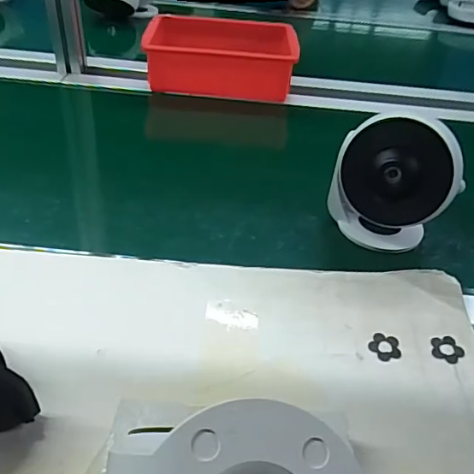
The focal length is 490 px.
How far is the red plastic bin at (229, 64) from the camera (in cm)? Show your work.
Opposite edges: (141, 48), (299, 59)
Actual span ≈ 26.5 cm
Apparent span = sqrt((299 - 141)^2 + (59 - 48)^2) = 158 px
Distance = focal length * actual span / apparent span = 490 * 26.5 / 158 = 82.2 cm
